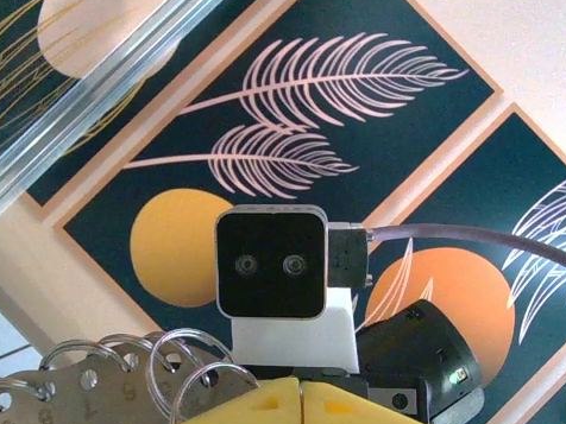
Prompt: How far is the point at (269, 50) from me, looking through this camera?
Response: 71.9 centimetres.

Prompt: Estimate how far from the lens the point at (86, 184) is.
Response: 71.0 centimetres.

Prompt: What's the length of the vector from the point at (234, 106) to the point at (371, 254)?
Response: 30.3 centimetres.

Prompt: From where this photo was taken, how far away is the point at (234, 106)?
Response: 71.6 centimetres.

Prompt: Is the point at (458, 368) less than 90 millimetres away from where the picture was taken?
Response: No.

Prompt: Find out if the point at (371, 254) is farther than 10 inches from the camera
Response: Yes.

